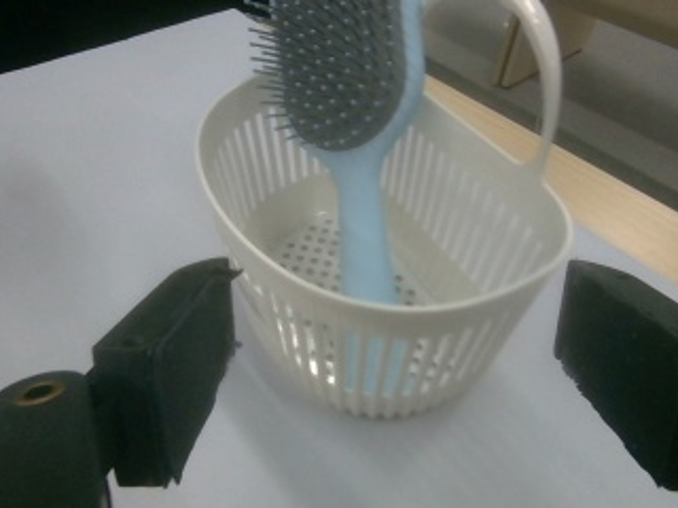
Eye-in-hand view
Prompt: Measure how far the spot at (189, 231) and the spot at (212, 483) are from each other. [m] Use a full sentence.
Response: Measured point to point, the spot at (189, 231) and the spot at (212, 483) are 0.16 m apart.

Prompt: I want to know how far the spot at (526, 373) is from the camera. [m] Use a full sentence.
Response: Looking through the camera, the spot at (526, 373) is about 0.24 m away.

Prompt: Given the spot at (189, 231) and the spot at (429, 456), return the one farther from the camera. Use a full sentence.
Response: For the spot at (189, 231) versus the spot at (429, 456), the deeper object is the spot at (189, 231).

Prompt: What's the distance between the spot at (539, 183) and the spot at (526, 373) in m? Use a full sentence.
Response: The segment joining the spot at (539, 183) and the spot at (526, 373) has a length of 0.11 m.

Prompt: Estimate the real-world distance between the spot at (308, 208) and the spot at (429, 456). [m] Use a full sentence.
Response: The distance separating the spot at (308, 208) and the spot at (429, 456) is roughly 0.16 m.

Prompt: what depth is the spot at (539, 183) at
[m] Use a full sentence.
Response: As far as I can tell, the spot at (539, 183) is 0.18 m from the camera.

